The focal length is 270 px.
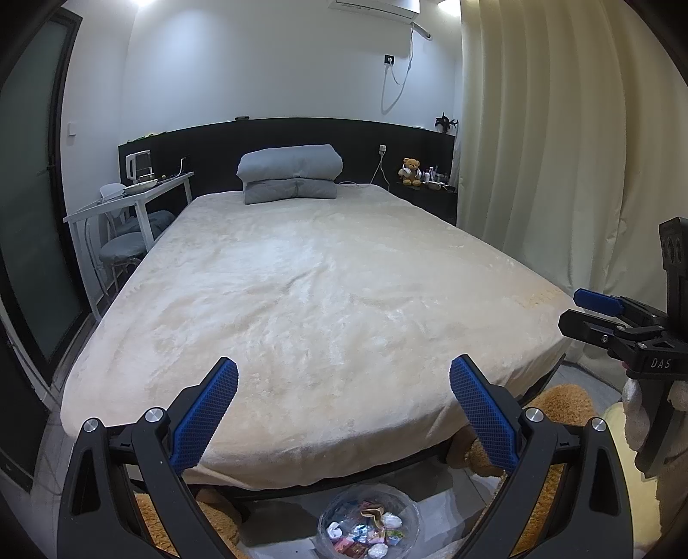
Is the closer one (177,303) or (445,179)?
(177,303)

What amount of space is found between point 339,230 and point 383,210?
46.3 centimetres

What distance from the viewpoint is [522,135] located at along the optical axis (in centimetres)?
130.2

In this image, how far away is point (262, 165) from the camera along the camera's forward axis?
1494mm

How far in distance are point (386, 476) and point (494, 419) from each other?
79.8 centimetres

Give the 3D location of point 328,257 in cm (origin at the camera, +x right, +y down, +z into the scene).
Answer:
(-5.5, -9.5, 83.8)

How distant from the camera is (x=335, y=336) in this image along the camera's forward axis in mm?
525

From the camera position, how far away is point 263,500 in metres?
0.567

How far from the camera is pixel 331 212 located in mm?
1353

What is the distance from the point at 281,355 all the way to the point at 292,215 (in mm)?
962

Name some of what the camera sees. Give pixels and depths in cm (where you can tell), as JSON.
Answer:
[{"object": "white desk", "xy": [129, 194], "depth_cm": 92.2}, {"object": "folded grey duvet", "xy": [290, 184], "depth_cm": 158.4}, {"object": "clear round container", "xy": [369, 527]}, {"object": "cream blanket", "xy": [318, 293], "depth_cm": 65.4}]

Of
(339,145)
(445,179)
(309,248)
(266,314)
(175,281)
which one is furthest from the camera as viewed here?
(445,179)

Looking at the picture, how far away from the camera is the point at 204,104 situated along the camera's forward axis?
4.894 ft

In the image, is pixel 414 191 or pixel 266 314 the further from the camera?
pixel 414 191

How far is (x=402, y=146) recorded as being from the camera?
2.095 meters

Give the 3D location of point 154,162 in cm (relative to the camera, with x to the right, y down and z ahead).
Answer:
(-152.0, -98.8, 153.1)

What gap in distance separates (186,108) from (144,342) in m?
2.013

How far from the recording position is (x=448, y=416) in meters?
0.439
